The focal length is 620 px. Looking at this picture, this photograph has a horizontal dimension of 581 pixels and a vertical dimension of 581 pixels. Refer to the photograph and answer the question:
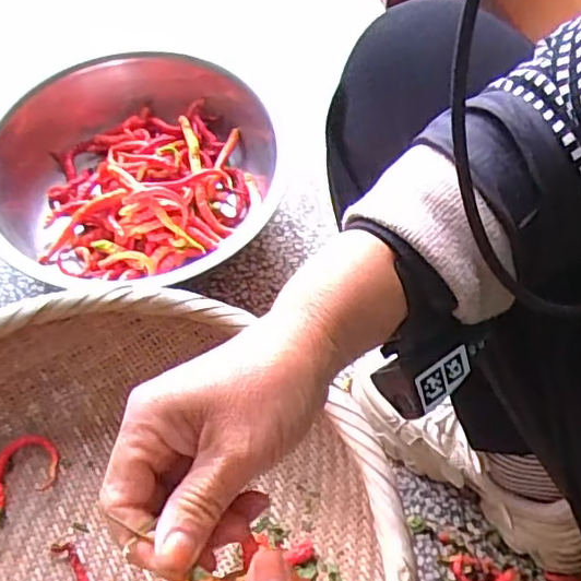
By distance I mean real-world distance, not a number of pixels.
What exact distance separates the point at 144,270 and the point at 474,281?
529 millimetres

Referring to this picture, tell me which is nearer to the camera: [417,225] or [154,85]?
[417,225]

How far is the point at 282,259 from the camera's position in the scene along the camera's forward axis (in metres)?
0.788

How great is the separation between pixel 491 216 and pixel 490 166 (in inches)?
0.92

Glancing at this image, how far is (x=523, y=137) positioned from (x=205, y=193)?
1.762ft

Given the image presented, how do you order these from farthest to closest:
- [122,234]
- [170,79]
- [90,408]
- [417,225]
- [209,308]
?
1. [170,79]
2. [122,234]
3. [90,408]
4. [209,308]
5. [417,225]

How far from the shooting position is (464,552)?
60.4 centimetres

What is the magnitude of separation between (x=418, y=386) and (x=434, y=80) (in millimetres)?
235

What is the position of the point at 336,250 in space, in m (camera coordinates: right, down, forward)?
(0.022, -0.019, 0.296)

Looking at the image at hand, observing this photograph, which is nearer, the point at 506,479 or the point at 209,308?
the point at 506,479

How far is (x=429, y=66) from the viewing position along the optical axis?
43.6 cm

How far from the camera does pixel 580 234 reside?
0.314 metres

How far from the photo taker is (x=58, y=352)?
650 mm

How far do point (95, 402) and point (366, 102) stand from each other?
1.385 feet

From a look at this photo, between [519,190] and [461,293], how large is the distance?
5.7 centimetres

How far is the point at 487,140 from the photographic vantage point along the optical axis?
299mm

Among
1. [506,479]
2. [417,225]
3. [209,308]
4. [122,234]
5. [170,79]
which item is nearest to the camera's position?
[417,225]

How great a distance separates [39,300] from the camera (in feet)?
1.999

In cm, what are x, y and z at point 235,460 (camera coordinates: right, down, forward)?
(-2.1, 6.5, 23.8)

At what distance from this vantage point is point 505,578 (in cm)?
58.8

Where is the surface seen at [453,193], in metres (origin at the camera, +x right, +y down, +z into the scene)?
(0.074, -0.044, 0.288)

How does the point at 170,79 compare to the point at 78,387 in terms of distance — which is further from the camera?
the point at 170,79

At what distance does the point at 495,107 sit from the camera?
30.9 cm
